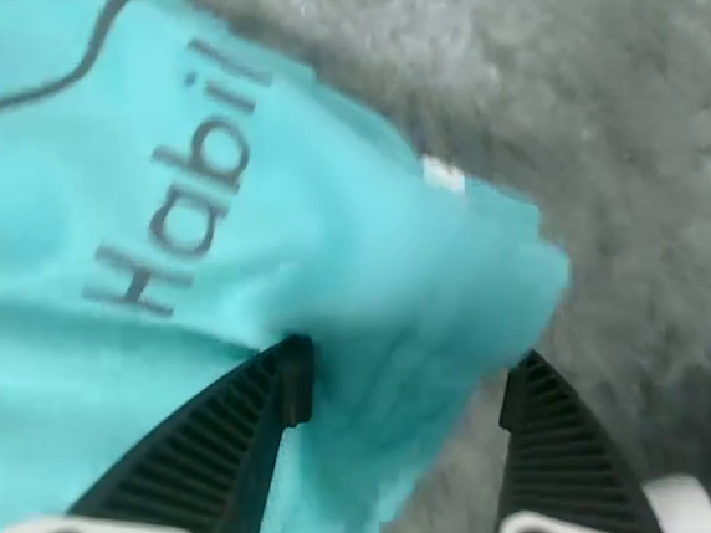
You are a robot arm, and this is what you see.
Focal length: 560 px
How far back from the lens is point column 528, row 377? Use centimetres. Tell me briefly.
Seen from the camera, point column 528, row 377 lies at a depth of 11.7 centimetres.
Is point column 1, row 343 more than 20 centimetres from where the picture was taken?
No
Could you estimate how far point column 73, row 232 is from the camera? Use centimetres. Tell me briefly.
In camera coordinates, point column 73, row 232 has a depth of 12.4 centimetres.
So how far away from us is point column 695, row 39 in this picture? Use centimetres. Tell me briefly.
The range from the camera to point column 695, row 39 is 13.8 centimetres.
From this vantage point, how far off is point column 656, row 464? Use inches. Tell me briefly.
Point column 656, row 464 lies at roughly 6.0 inches from the camera.
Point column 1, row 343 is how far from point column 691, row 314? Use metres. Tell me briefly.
distance from point column 691, row 314 to point column 1, row 343 is roughly 0.170 metres
